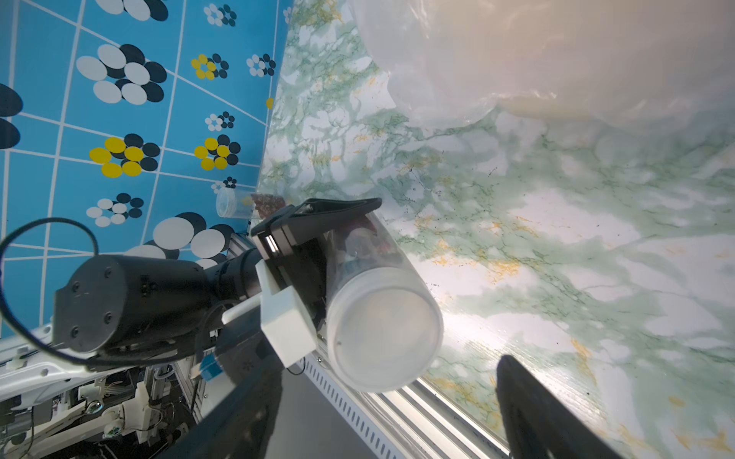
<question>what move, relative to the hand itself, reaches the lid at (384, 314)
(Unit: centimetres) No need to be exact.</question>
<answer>0cm right, 1cm up and 2cm forward.</answer>
